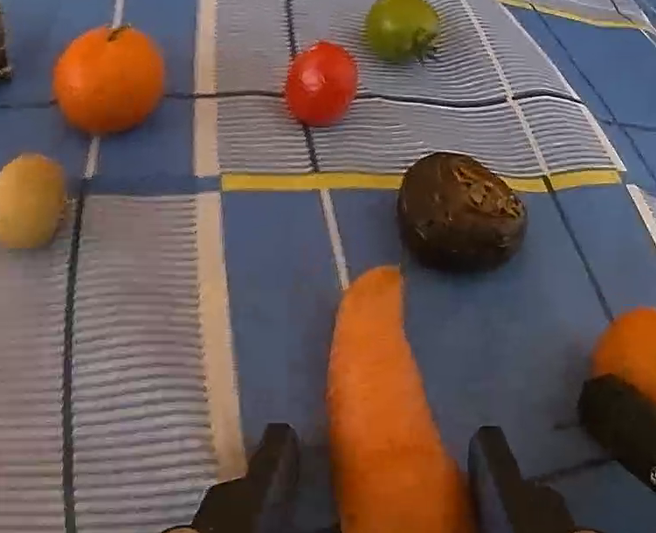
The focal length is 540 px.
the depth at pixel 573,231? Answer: roughly 18.4 centimetres
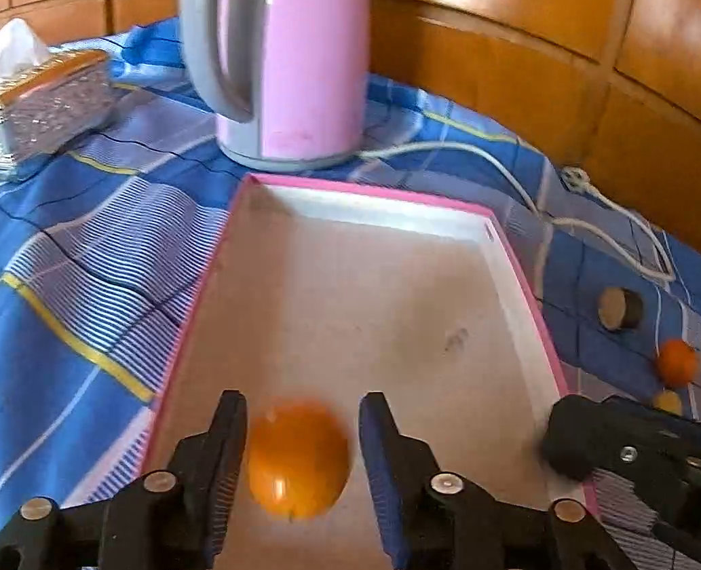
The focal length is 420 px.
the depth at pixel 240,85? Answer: roughly 29.2 centimetres
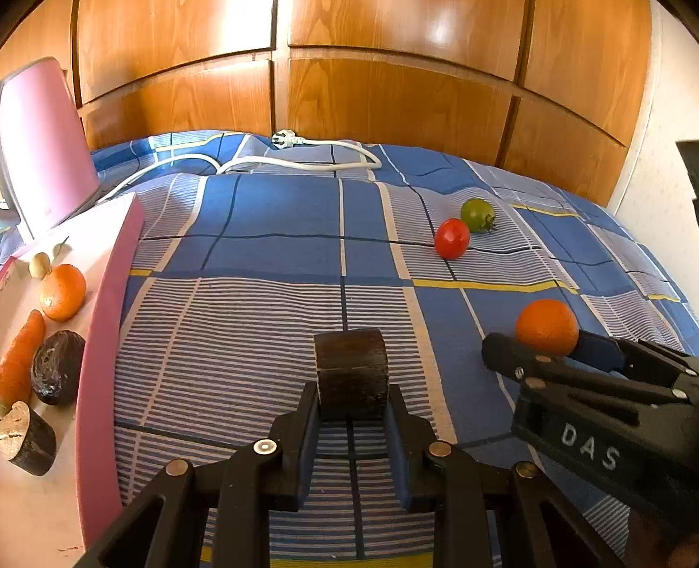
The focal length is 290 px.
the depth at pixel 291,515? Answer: roughly 7.6 centimetres
